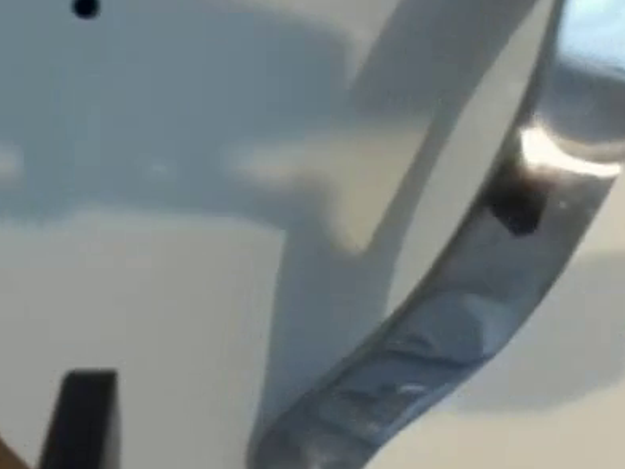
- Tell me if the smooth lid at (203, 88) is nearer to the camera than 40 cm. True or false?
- True
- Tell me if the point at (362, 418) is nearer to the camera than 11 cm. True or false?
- False
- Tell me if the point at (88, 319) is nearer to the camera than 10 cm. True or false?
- False
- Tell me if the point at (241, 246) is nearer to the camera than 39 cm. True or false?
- True
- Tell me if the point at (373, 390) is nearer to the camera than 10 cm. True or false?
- False
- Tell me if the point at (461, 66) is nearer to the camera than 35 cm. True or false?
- True
